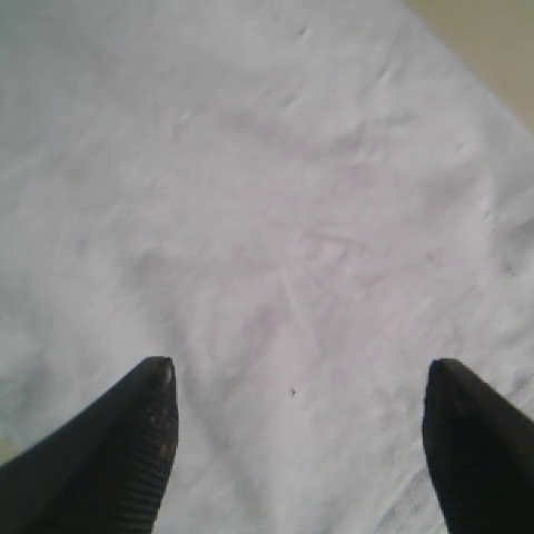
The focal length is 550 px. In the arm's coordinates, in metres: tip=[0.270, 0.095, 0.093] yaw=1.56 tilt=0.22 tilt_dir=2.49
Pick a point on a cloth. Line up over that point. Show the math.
Cloth: pixel (274, 195)
Where the gripper would land: (260, 274)
Gap right in the image ≈ 0.005 m
Gap up in the image ≈ 0.033 m
Image right, in the arm's axes = (cos(yaw), sin(yaw)) = (cos(1.56), sin(1.56)) = (0.011, 1.000)
Image up, in the arm's axes = (-sin(yaw), cos(yaw)) = (-1.000, 0.011)
Move = gap right · image right + gap up · image up = 0.005 · (0.011, 1.000) + 0.033 · (-1.000, 0.011) = (-0.033, 0.005) m
Target = tip + move = (0.270, 0.095) + (-0.033, 0.005) = (0.237, 0.100) m
Length of the move = √((-0.033)² + 0.005²) = 0.033 m
Lined up already (within 0.02 m)? 0.033 ≥ 0.02, so no
